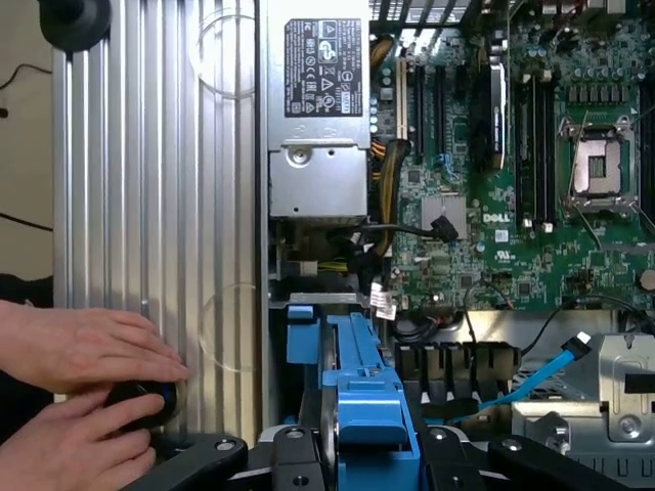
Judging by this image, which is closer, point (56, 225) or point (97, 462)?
point (97, 462)

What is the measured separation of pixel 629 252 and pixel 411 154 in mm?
242

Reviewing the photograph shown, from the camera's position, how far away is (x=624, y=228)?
40.4cm

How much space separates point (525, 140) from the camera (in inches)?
15.48

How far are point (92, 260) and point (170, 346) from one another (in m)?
0.13

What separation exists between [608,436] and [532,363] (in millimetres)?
100

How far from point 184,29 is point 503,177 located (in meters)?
0.38

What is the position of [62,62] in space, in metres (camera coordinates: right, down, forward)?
(-0.290, -0.206, 0.437)

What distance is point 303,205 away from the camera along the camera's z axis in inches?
10.29

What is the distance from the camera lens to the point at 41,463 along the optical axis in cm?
32.1

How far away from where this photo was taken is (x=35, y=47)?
1323 mm

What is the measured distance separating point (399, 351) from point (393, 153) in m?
0.16

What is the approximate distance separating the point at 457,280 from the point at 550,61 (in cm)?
24.0

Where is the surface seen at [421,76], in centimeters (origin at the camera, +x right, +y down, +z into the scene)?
(9.5, -17.5, 40.2)

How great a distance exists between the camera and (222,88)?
43.4 cm

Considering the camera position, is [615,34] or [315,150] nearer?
[315,150]

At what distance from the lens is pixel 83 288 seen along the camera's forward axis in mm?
437

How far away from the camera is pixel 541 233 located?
0.41m

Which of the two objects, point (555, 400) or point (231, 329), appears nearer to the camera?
point (555, 400)

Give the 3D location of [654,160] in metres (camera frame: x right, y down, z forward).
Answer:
(0.329, -0.091, 0.400)

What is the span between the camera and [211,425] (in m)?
0.43

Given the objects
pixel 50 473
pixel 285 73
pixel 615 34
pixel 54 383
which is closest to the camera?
pixel 285 73

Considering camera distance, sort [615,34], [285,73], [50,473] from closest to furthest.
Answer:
[285,73] → [50,473] → [615,34]
